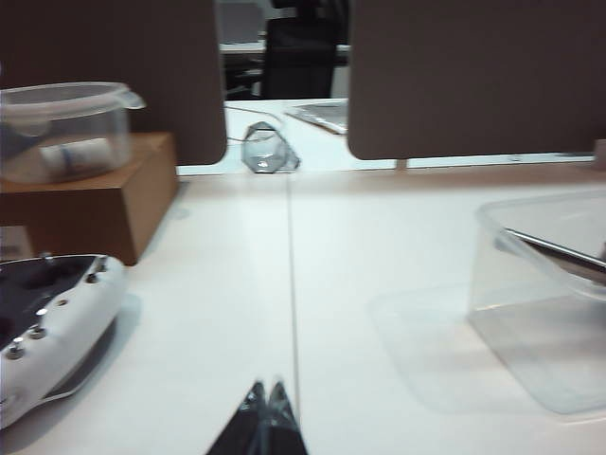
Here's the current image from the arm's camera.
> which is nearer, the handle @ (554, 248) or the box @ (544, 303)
the handle
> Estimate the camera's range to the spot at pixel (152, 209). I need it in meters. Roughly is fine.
0.54 m
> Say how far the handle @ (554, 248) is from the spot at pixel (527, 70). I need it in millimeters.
448 mm
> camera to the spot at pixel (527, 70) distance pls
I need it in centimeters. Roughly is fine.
67 cm
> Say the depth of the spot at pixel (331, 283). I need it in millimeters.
438 mm
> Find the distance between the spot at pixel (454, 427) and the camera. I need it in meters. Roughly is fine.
0.29 m
